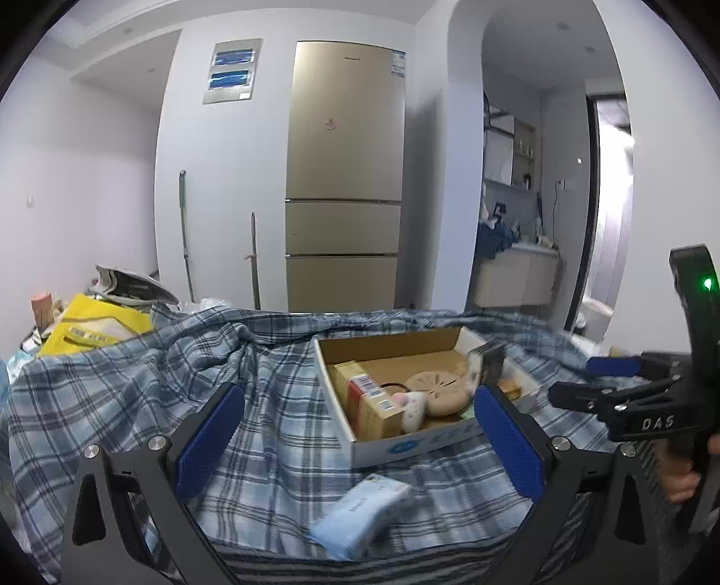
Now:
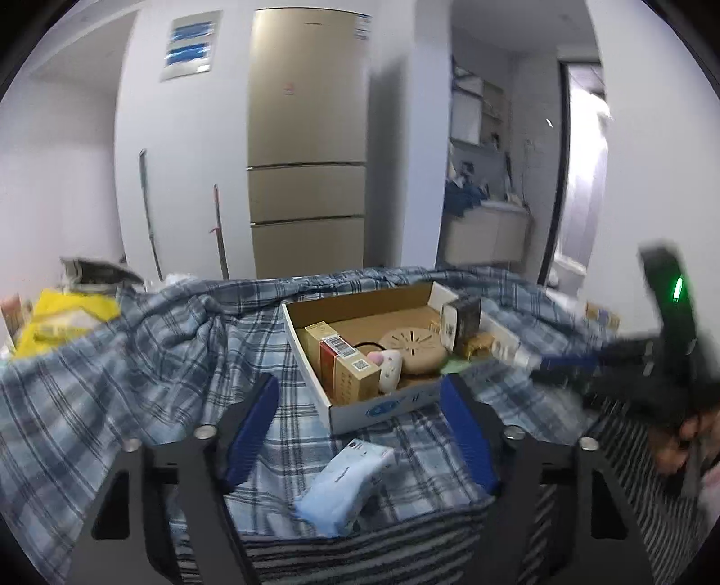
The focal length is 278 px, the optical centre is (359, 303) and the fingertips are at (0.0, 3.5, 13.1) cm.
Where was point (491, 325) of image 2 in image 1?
[513, 372]
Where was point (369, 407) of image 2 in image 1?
[390, 445]
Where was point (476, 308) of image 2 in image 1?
[500, 354]
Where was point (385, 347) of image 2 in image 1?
[410, 388]
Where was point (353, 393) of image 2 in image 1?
[377, 430]
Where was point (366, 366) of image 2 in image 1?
[391, 406]
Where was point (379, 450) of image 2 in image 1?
[395, 485]
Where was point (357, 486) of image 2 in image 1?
[371, 516]
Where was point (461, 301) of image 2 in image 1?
[487, 347]
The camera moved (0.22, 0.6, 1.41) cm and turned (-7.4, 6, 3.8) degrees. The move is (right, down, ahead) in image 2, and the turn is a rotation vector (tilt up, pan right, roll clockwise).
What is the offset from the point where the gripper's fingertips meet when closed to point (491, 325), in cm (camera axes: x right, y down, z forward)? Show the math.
Same point in image 1: (513, 372)
Lens distortion: too large to triangulate
Estimated depth ≈ 33.1 cm
Right of the camera ≈ 17.1 cm
Down from the camera ≈ 2.8 cm
From the fingertips = (right, down, depth) − fingertips = (17.1, 2.8, 33.1) − (0.0, 3.5, 13.1) = (17.1, -0.7, 20.0) cm
Would the fingertips close on that exact spot? no
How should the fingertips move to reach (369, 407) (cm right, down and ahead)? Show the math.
Same point in image 1: (390, 445)
Lens distortion: too large to triangulate
Estimated depth ≈ 21.2 cm
Right of the camera ≈ 0.8 cm
Down from the camera ≈ 8.4 cm
From the fingertips = (right, down, depth) − fingertips = (0.8, 8.4, 21.2) − (0.0, 3.5, 13.1) = (0.8, 4.9, 8.1) cm
Would the fingertips close on that exact spot? no
